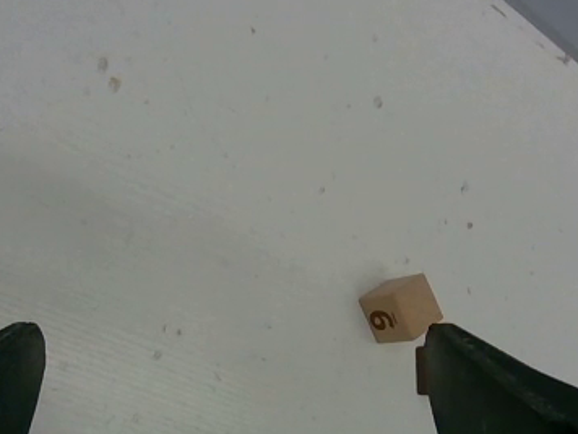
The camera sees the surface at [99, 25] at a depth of 0.325 m.
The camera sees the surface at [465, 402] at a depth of 0.121 m.
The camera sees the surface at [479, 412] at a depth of 0.113 m.
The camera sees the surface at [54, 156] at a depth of 0.295 m.
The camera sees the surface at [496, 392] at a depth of 0.105 m.
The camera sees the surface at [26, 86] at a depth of 0.295 m.
